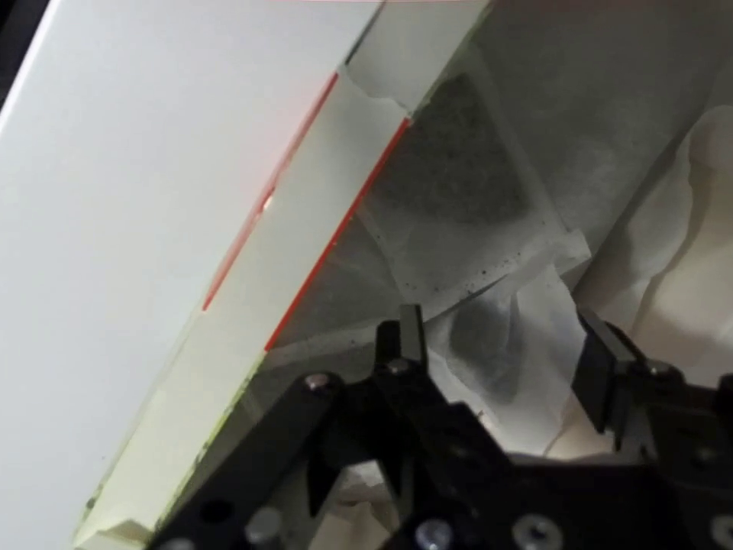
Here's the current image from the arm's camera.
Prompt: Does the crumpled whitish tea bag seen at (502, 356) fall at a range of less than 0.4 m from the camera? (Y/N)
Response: Y

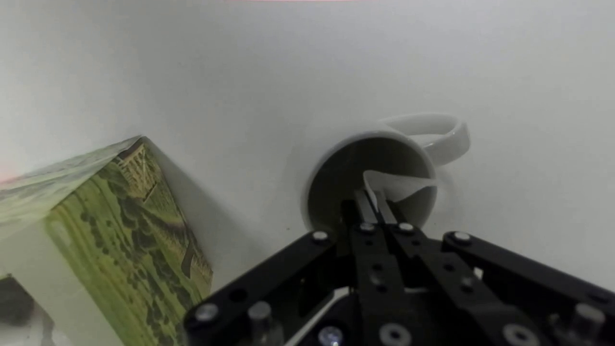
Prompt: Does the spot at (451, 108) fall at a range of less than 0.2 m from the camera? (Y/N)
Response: N

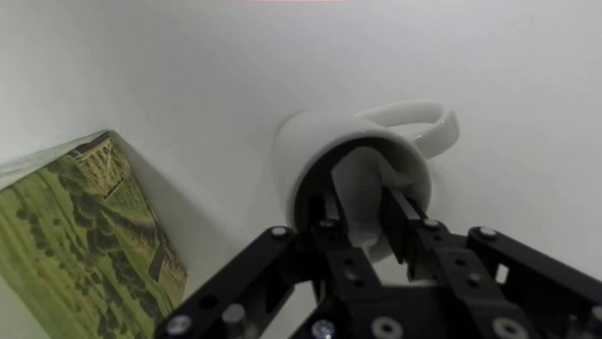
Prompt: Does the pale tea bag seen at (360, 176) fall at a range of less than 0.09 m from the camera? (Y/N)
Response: N

